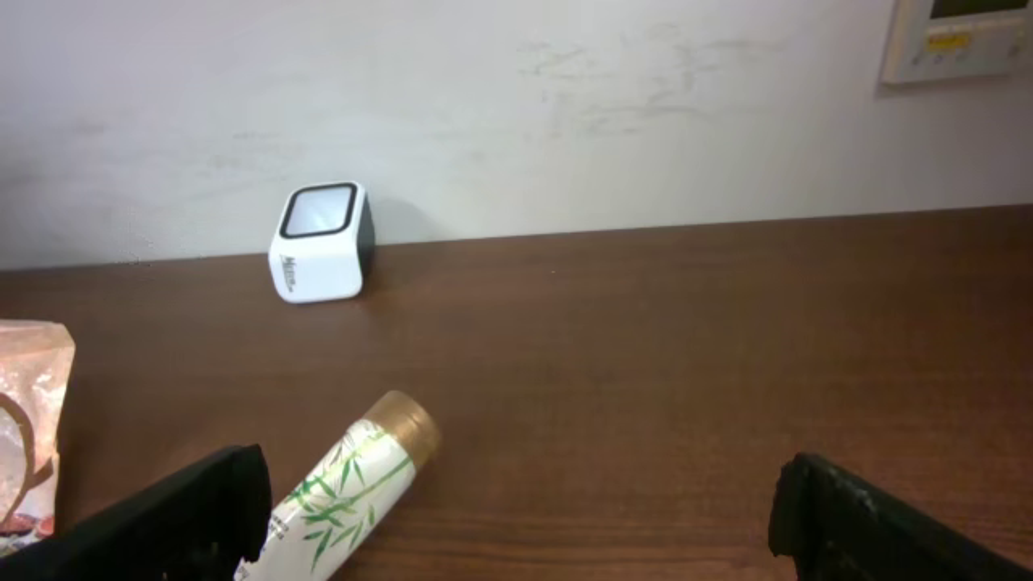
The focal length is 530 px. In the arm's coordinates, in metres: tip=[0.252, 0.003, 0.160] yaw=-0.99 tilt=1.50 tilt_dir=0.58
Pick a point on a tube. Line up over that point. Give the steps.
Tube: pixel (347, 483)
Going straight down, the gripper lands: below the image
Gap right in the image ≈ -0.102 m
Gap up in the image ≈ 0.124 m
Image right, in the arm's axes = (cos(yaw), sin(yaw)) = (cos(-0.99), sin(-0.99)) = (0.549, -0.836)
Image up, in the arm's axes = (-sin(yaw), cos(yaw)) = (0.836, 0.549)
Move = gap right * image right + gap up * image up = -0.102 * (0.549, -0.836) + 0.124 * (0.836, 0.549) = (0.048, 0.153) m
Goal = tip + move = (0.252, 0.003) + (0.048, 0.153) = (0.300, 0.156) m
Distance to move = sqrt(0.048^2 + 0.153^2) = 0.160 m
Already lined up (within 0.02 m)? 0.160 >= 0.02, so no
